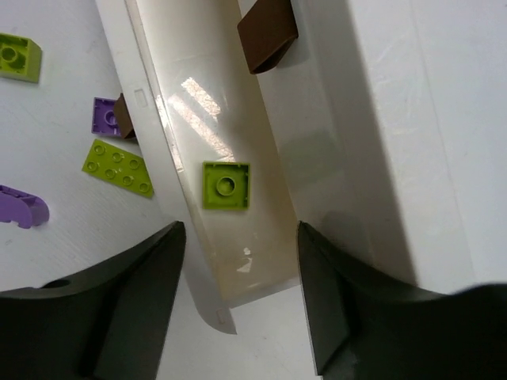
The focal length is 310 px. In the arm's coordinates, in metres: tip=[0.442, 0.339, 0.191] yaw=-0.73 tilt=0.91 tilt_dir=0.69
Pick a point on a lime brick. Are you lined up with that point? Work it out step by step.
Lime brick: at (226, 185)
Where the gripper would land if lowered vertically: (225, 218)
Error right in the image ≈ -0.001 m
Error up in the image ≈ 0.023 m
Image right, in the arm's axes = (cos(yaw), sin(yaw)) = (cos(-0.73), sin(-0.73)) = (0.745, -0.667)
Image up, in the arm's axes = (-sin(yaw), cos(yaw)) = (0.667, 0.745)
Move = error right × image right + error up × image up = -0.001 × (0.745, -0.667) + 0.023 × (0.667, 0.745) = (0.015, 0.018) m
Target = tip + move = (0.442, 0.339) + (0.015, 0.018) = (0.457, 0.357) m
Distance to move = √(0.015² + 0.018²) = 0.023 m
Lined up (within 0.02 m)? 0.023 ≥ 0.02, so no
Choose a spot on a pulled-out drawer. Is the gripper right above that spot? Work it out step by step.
Pulled-out drawer: at (198, 95)
Where the gripper would land if lowered vertically: (225, 218)
Error right in the image ≈ -0.020 m
Error up in the image ≈ 0.088 m
Image right, in the arm's axes = (cos(yaw), sin(yaw)) = (cos(-0.73), sin(-0.73)) = (0.745, -0.667)
Image up, in the arm's axes = (-sin(yaw), cos(yaw)) = (0.667, 0.745)
Move = error right × image right + error up × image up = -0.020 × (0.745, -0.667) + 0.088 × (0.667, 0.745) = (0.044, 0.079) m
Target = tip + move = (0.442, 0.339) + (0.044, 0.079) = (0.486, 0.418) m
Distance to move = √(0.044² + 0.079²) = 0.090 m
Lined up (within 0.02 m)? 0.090 ≥ 0.02, so no
